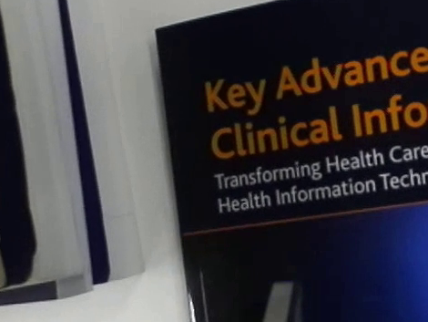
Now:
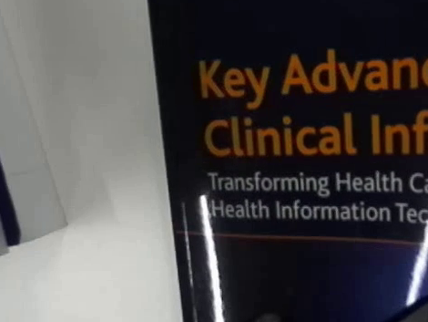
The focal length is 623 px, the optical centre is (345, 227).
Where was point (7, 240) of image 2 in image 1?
[94, 277]
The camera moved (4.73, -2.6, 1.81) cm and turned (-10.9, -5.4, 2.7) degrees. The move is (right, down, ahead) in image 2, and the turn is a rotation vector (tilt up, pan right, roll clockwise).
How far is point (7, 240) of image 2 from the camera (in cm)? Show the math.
Match in image 1: (94, 277)
Lens distortion: small
With the camera's turn undone = (94, 277) rotated by (10.9, 5.4, -2.7) degrees = (160, 168)
Shift in x = 160 - 7 = 153 px
Pixels from centre = 160 - 345 = -185 px
Depth = (focal length · move right - pixels from centre · move ahead) / shift = (623 · 4.73 - (-185) · 1.81) / 153 = (2946.79 - (-334.85)) / 153 = 3281.64 / 153 = 21.4 cm
